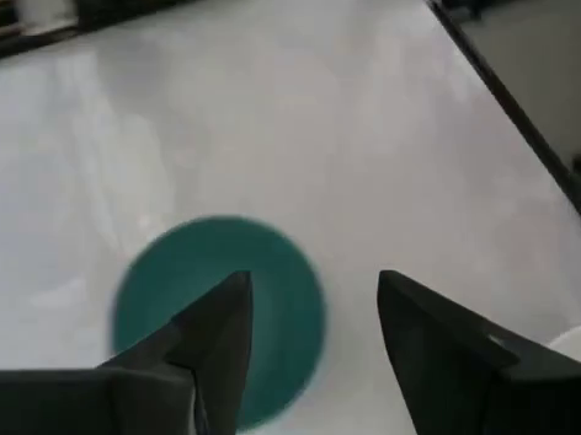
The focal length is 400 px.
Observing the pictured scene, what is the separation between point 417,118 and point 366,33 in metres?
0.135

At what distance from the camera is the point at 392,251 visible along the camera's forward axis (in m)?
0.376

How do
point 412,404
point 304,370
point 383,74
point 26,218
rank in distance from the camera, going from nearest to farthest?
point 412,404, point 304,370, point 26,218, point 383,74

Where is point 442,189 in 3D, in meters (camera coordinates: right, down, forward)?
(0.151, -0.027, 0.402)

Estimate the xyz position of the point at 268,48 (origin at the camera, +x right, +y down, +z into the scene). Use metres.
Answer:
(-0.026, -0.203, 0.480)

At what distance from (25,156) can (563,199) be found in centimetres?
55.6

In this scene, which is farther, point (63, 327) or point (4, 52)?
point (4, 52)

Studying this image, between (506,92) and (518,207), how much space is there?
0.141 m

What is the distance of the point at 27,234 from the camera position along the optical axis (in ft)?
1.249

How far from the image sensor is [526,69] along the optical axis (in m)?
0.460

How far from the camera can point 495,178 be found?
406 millimetres

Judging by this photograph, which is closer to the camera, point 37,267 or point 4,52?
point 37,267

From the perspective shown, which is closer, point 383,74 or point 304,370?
point 304,370

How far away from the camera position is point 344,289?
0.361 m

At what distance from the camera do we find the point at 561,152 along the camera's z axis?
0.415 metres

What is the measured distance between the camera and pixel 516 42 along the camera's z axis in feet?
1.565

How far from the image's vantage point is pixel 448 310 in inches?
3.18

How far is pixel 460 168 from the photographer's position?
41.1 centimetres

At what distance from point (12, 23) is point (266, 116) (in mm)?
342

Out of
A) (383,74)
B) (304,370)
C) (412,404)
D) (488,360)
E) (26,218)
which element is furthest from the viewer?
(383,74)

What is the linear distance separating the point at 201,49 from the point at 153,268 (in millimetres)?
300

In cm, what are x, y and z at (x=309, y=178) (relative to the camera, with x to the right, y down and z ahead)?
(1.9, -3.9, 40.8)

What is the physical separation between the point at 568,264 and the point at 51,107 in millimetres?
559
